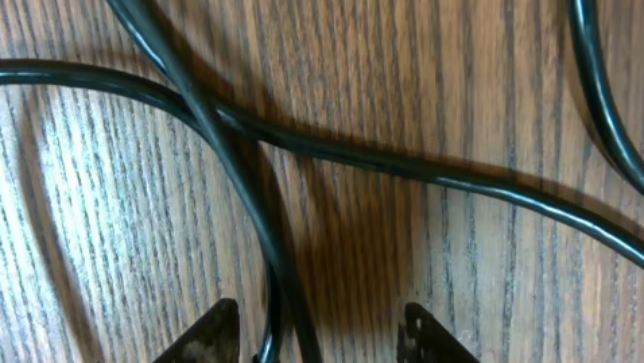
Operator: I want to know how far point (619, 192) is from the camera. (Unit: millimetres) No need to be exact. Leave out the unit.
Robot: 101
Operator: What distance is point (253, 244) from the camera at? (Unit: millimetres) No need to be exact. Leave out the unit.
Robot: 104
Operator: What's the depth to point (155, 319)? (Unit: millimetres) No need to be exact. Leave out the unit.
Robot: 109
